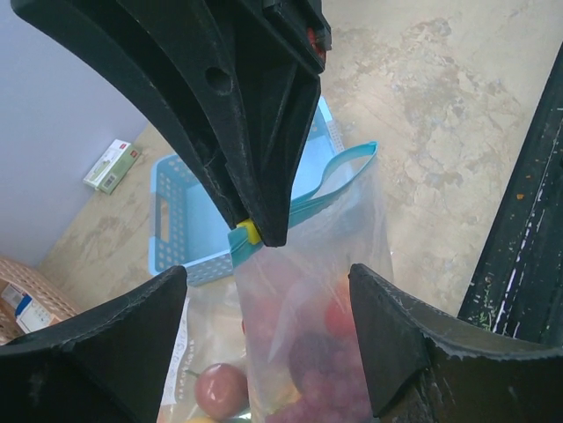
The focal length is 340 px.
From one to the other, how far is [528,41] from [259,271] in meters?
0.61

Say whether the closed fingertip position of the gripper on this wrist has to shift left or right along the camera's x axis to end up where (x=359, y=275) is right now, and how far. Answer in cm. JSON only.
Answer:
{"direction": "right", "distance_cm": 3.6}

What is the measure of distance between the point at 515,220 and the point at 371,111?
0.894 feet

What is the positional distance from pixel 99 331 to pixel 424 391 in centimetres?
7.4

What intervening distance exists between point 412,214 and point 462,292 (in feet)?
0.38

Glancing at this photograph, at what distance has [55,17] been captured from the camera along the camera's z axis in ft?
0.31

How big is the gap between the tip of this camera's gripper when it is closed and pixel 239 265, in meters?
0.01

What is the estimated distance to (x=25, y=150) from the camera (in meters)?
0.61

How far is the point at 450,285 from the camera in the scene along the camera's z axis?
15.88 inches

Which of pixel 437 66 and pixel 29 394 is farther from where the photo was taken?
pixel 437 66

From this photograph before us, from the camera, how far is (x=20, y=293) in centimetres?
61.7

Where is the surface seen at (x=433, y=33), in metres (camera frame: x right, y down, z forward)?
(0.263, -0.323, 0.604)

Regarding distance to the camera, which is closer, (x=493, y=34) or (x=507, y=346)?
(x=507, y=346)

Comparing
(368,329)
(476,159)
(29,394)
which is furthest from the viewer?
(476,159)

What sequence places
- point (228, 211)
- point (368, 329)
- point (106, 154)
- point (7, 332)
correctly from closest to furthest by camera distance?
point (368, 329)
point (228, 211)
point (7, 332)
point (106, 154)

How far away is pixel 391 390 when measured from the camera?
0.311ft

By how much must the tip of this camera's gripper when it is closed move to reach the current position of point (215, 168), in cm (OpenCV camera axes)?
(-2.0, -4.3, -1.1)

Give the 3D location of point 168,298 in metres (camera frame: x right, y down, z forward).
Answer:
(-0.042, 0.030, 0.123)

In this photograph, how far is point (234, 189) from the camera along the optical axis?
0.476 feet

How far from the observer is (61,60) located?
23.93 inches

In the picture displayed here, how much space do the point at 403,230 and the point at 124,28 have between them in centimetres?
41.5

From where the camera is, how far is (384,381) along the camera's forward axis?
0.329ft

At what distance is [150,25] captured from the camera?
93 millimetres

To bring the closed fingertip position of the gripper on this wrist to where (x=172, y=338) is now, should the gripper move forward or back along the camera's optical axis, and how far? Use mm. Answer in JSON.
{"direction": "back", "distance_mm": 19}

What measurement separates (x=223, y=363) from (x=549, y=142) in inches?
19.89

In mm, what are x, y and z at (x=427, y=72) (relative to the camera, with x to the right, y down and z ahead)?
(236, -236, 566)
